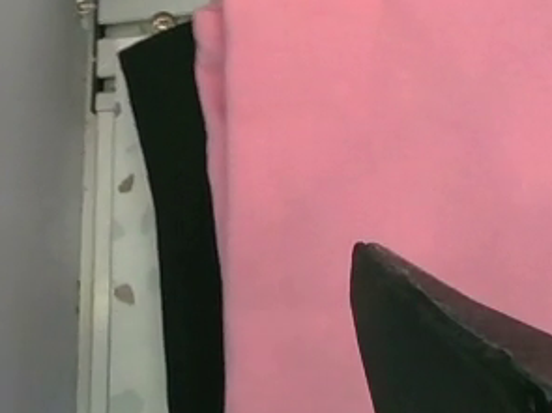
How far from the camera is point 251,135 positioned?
27.9 centimetres

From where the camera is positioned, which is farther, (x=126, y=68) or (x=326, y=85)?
(x=126, y=68)

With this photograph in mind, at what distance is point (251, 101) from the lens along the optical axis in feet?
0.92

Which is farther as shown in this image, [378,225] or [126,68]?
[126,68]

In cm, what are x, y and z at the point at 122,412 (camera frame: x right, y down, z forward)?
(-7.0, 9.3, 33.5)

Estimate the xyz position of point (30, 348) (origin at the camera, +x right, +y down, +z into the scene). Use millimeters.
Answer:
(-110, 64, 322)

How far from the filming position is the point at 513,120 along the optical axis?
27.2 cm

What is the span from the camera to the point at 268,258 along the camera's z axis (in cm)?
27.4

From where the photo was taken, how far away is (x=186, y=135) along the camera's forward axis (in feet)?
1.01

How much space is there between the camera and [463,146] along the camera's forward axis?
0.897 ft

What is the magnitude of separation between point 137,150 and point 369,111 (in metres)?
0.12

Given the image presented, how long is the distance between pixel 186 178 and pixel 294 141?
0.182ft

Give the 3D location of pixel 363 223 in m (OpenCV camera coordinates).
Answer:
(0.031, 0.006, 0.275)

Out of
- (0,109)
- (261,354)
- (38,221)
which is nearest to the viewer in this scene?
(261,354)

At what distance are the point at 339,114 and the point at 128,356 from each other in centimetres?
15.1

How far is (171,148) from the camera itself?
309 millimetres

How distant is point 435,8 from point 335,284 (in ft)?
0.36

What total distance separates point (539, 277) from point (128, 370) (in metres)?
0.18

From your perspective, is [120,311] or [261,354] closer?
[261,354]

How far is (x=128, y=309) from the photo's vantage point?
341 millimetres

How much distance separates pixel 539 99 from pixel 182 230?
146mm

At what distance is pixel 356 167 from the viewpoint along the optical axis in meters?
0.28

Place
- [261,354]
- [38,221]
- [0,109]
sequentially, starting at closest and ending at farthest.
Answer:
[261,354] < [0,109] < [38,221]
